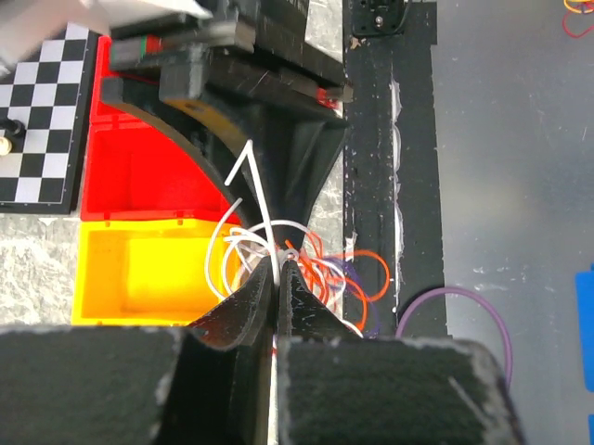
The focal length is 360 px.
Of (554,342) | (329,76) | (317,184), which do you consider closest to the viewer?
(329,76)

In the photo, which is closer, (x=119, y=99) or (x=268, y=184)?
(x=119, y=99)

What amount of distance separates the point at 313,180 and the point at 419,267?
0.29m

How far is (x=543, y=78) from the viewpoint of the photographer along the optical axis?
1.510 feet

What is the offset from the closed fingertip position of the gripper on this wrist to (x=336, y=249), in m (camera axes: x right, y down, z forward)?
(0.057, 0.014, 0.309)

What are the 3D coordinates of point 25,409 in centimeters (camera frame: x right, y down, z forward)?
(-2.3, 1.5, 3.0)

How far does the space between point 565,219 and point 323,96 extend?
15.86 inches

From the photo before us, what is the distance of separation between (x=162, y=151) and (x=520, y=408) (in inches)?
21.32

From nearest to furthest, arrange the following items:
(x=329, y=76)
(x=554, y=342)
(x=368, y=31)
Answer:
(x=329, y=76)
(x=554, y=342)
(x=368, y=31)

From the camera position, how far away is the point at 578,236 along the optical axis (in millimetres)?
424

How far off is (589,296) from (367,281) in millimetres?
250

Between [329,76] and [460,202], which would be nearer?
[329,76]

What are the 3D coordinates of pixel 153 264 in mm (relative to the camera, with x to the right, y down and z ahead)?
(-189, 53, 482)

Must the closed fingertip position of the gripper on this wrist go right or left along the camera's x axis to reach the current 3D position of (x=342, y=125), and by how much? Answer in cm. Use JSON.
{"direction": "right", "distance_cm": 3.0}

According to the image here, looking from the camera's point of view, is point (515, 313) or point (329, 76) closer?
point (329, 76)

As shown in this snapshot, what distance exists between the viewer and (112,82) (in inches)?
5.73

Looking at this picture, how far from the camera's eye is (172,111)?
0.16m

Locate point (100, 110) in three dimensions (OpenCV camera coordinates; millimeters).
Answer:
(-243, -142, 448)

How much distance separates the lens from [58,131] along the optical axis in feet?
1.68

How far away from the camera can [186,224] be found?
0.40m

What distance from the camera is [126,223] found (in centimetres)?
41.4

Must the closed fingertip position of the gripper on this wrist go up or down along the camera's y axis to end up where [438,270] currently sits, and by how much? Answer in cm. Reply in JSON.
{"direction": "down", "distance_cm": 3.7}

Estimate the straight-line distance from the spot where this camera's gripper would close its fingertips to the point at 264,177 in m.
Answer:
0.04

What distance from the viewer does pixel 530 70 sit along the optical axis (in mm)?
464

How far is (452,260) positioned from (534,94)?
0.24 m

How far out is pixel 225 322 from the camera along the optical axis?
0.08 meters
